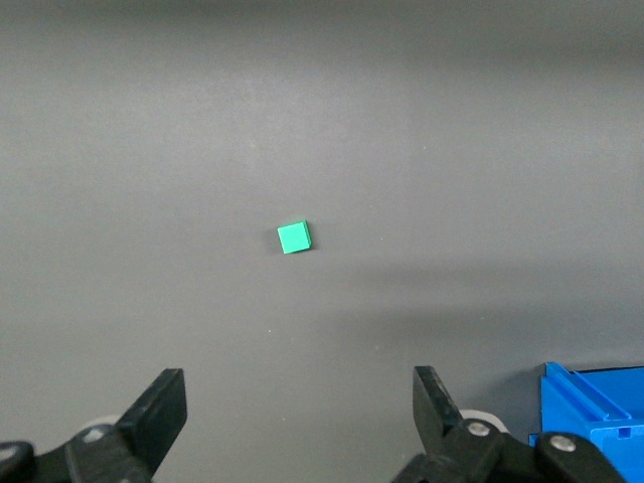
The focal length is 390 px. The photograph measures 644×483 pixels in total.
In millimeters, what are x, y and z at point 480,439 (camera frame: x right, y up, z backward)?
(40, -50, -100)

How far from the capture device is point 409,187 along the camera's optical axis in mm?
533

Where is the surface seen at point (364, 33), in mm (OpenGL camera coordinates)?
(51, 274, -501)

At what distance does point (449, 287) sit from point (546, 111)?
0.267 metres

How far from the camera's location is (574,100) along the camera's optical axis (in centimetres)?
50.5

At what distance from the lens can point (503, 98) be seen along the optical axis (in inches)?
20.01

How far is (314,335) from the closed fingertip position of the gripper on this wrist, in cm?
41.6

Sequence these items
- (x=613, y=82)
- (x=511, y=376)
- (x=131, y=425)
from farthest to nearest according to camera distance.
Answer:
(x=511, y=376), (x=613, y=82), (x=131, y=425)

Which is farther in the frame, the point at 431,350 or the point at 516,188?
the point at 431,350

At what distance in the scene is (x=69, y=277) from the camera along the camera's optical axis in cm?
57.3

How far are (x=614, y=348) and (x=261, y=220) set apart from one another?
0.540 metres

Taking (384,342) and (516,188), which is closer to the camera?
(516,188)

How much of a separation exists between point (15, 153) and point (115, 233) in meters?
0.175

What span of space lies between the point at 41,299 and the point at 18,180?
0.579 feet

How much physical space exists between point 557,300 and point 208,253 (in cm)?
50.3

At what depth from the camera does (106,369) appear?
597 mm

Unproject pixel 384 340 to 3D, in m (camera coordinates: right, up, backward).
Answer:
(0.087, -0.139, -0.571)

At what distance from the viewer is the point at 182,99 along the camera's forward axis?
52.3cm

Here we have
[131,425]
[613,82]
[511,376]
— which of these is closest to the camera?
[131,425]

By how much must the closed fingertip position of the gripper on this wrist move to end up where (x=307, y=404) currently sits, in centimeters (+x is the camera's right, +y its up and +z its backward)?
(-1.7, -17.9, -42.9)

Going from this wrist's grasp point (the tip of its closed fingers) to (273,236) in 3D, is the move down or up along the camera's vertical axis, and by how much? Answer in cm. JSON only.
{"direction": "up", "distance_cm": 7.5}

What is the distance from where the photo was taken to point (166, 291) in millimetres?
572

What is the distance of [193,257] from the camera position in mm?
562

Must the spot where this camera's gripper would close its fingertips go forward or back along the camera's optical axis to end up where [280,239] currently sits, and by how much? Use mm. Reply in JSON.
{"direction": "forward", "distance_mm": 389}

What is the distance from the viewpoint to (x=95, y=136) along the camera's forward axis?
53.6 centimetres

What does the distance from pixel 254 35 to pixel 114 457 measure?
52.7 centimetres

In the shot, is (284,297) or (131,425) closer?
(131,425)
